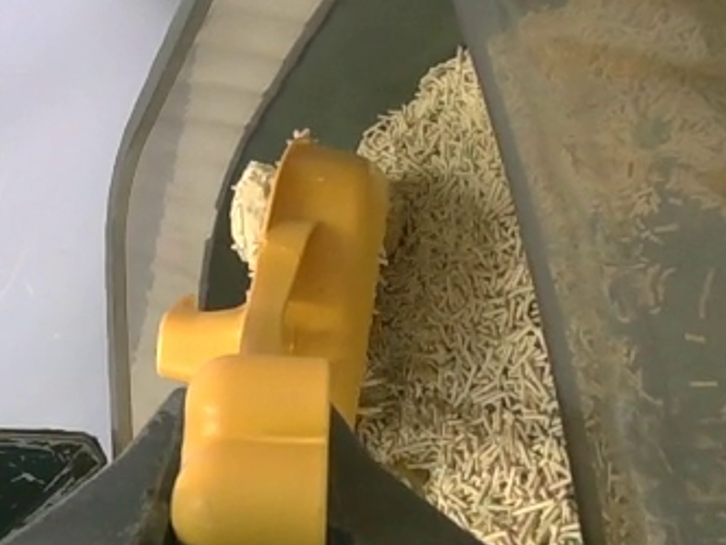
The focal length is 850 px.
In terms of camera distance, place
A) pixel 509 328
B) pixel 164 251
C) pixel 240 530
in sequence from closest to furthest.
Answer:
pixel 240 530 < pixel 509 328 < pixel 164 251

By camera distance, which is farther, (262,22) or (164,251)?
(164,251)

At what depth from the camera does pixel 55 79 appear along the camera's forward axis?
2.595 ft

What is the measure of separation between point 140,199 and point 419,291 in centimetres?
10.9

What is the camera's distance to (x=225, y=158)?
1.080ft

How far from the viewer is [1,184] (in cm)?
75.1

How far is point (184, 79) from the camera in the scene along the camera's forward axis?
268mm

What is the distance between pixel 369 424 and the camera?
0.271 meters

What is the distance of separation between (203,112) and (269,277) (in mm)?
116

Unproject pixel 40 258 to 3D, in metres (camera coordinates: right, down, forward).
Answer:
(-0.299, -0.013, 0.758)

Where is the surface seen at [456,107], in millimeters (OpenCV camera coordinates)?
(30, -54, 287)

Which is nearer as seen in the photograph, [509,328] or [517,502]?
[517,502]

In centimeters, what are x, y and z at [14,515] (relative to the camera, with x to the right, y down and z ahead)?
(-11.1, 7.8, 25.7)

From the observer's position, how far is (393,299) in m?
0.281

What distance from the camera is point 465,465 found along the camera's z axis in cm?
23.6

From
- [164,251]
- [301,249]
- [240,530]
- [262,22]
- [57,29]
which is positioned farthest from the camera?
[57,29]

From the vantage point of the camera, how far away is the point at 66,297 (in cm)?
76.5

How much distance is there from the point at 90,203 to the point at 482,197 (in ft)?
1.972

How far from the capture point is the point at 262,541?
0.291ft

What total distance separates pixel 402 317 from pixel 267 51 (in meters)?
0.099

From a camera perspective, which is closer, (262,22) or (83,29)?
(262,22)

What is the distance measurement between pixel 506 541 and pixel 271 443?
0.449 feet
